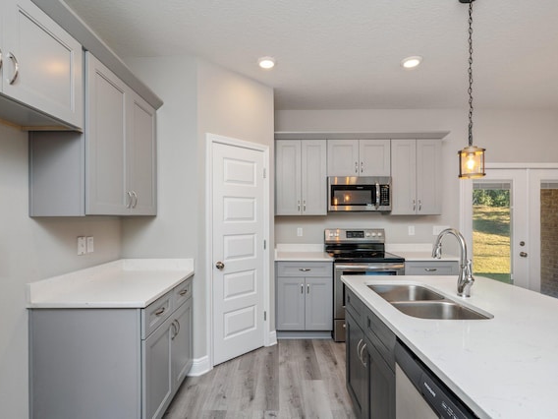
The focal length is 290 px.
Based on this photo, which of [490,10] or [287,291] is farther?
[287,291]

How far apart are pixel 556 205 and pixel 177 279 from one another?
4.67 m

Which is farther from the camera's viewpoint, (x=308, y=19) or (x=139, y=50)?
(x=139, y=50)

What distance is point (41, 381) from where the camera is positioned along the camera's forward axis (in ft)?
4.90

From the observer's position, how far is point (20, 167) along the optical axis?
4.95 feet

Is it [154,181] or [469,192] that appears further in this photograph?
[469,192]

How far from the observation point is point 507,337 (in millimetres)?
1061

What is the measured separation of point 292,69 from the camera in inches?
105

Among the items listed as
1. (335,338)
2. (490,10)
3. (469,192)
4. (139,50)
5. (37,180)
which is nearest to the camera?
(37,180)

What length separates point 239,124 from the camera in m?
2.74

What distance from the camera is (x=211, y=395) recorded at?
6.99 feet

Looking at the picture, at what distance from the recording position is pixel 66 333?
151 cm

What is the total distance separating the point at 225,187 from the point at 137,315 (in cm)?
135

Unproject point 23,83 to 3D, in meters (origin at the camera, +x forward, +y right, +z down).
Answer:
(1.14, -1.04, -0.51)

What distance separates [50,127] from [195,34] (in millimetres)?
1253

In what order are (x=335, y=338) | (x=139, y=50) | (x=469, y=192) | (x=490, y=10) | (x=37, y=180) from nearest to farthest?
1. (x=37, y=180)
2. (x=490, y=10)
3. (x=139, y=50)
4. (x=335, y=338)
5. (x=469, y=192)

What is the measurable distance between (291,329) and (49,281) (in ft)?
7.46

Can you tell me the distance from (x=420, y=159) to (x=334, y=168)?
40.9 inches

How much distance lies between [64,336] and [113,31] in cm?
212

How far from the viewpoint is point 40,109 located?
123cm

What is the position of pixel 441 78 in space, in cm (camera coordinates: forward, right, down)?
(290, 163, -132)

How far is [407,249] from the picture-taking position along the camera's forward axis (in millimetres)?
3705

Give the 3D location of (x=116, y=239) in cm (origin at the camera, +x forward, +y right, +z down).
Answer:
(238, -137, 25)
